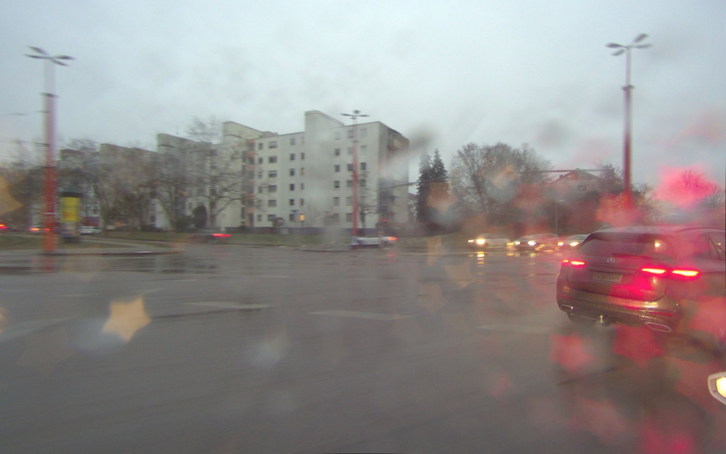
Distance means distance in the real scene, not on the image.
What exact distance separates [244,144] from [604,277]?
258ft

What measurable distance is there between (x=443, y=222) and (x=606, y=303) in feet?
202

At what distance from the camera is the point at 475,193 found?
52.2 meters

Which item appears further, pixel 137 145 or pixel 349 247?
pixel 137 145

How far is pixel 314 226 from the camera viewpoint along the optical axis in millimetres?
61889

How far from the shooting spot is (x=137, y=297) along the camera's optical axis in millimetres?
7344

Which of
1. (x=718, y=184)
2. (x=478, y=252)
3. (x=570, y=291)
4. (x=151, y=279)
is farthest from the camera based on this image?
(x=478, y=252)

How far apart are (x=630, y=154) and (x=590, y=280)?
23.0 m

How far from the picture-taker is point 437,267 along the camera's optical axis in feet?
45.5

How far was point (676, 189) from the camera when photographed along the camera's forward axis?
73.0 feet

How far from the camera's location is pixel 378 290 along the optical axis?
8569mm

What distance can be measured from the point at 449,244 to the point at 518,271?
39.1 m

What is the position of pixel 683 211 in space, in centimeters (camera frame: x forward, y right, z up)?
(2209, 1888, 102)

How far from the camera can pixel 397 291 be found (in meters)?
8.49

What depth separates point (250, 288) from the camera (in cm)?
892

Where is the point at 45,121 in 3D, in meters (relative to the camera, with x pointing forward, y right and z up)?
(24.45, -21.03, 6.82)

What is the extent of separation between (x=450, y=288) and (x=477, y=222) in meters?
47.1

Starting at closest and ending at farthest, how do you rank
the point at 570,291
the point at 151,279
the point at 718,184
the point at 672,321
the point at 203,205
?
the point at 672,321, the point at 570,291, the point at 151,279, the point at 718,184, the point at 203,205

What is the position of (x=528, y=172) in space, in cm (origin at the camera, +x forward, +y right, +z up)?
(5186, 2270, 761)

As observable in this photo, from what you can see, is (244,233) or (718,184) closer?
(718,184)

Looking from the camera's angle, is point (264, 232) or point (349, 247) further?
point (264, 232)

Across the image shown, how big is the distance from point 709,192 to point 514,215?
31.2 metres

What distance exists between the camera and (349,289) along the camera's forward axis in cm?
862
